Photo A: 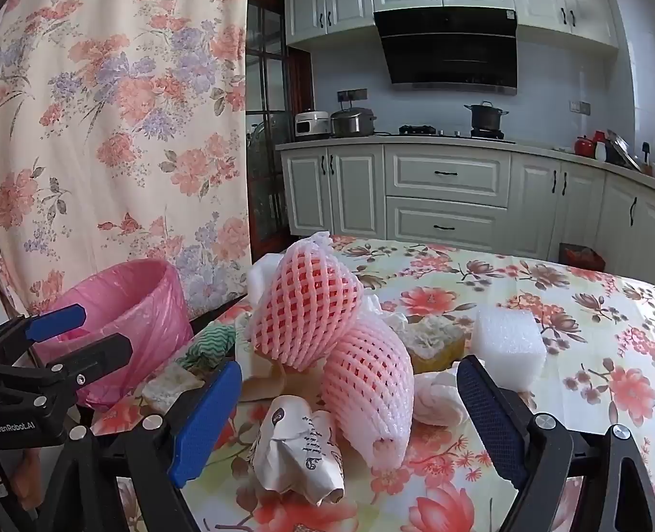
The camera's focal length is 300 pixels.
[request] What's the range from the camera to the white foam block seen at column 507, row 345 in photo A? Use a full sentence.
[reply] The image puts the white foam block seen at column 507, row 345 in photo A at a depth of 20.5 centimeters.
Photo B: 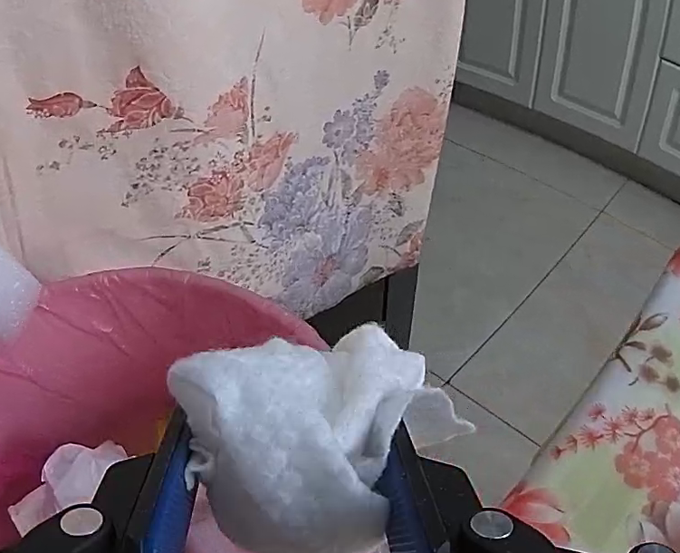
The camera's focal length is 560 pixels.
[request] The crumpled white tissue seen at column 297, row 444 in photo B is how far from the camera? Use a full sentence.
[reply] Measured from the camera, the crumpled white tissue seen at column 297, row 444 in photo B is 9.9 centimeters away.
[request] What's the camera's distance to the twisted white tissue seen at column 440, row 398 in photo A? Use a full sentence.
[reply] From where the picture was taken, the twisted white tissue seen at column 440, row 398 in photo A is about 18.8 centimeters away.
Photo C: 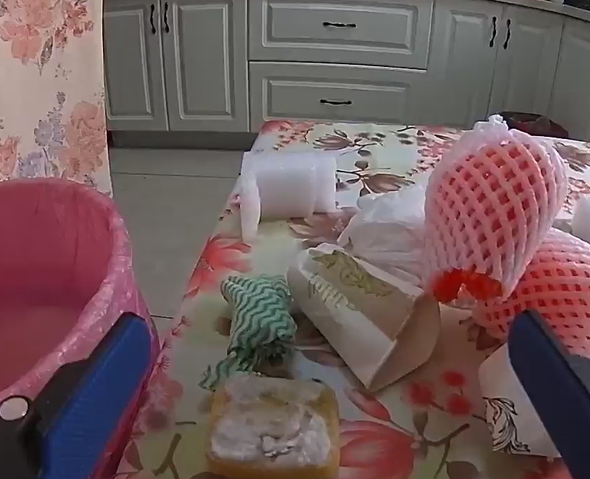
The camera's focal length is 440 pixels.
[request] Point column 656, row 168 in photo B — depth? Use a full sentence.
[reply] Seen from the camera, point column 656, row 168 in photo B lies at a depth of 148.3 centimeters.
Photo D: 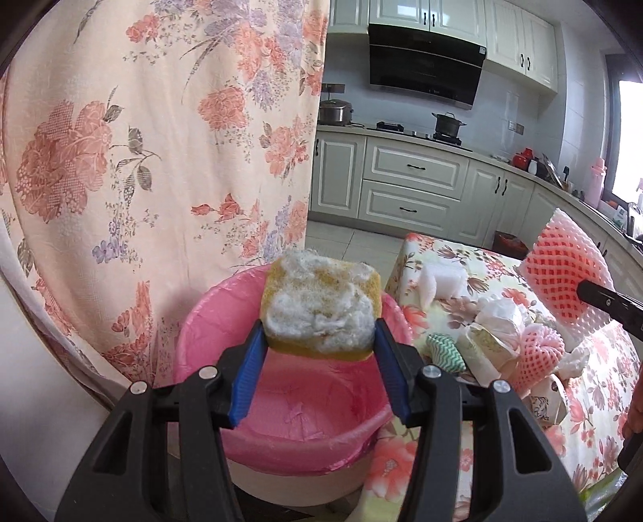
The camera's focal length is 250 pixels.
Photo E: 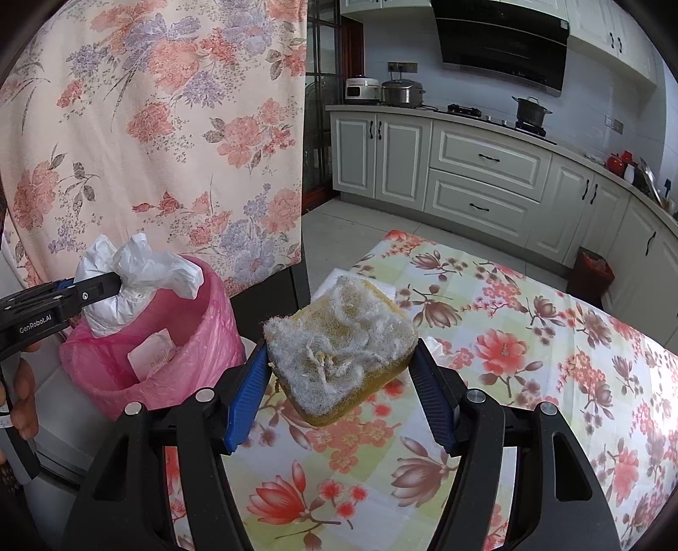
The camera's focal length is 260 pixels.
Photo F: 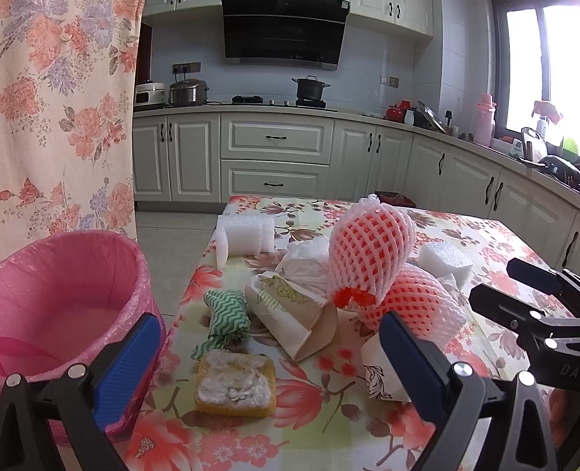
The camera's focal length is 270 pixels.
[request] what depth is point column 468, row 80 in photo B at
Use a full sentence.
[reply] The camera sees point column 468, row 80 in photo B at a depth of 183.6 centimeters.
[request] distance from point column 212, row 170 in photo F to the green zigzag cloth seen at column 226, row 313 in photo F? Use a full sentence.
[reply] The segment joining point column 212, row 170 in photo F and the green zigzag cloth seen at column 226, row 313 in photo F has a length of 164.8 centimeters.
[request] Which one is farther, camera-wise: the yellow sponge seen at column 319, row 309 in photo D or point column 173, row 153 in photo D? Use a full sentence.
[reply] Of the yellow sponge seen at column 319, row 309 in photo D and point column 173, row 153 in photo D, the one farther from the camera is point column 173, row 153 in photo D.
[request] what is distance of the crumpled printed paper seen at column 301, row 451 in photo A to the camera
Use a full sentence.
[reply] The crumpled printed paper seen at column 301, row 451 in photo A is at a depth of 15.8 centimeters.
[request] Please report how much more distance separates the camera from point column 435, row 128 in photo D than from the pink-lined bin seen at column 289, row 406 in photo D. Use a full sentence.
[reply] The difference in camera distance, point column 435, row 128 in photo D minus the pink-lined bin seen at column 289, row 406 in photo D, is 145.3 centimeters.
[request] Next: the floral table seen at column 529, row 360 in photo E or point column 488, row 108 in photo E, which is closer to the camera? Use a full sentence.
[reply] Between the floral table seen at column 529, row 360 in photo E and point column 488, row 108 in photo E, the lens is nearest to the floral table seen at column 529, row 360 in photo E.
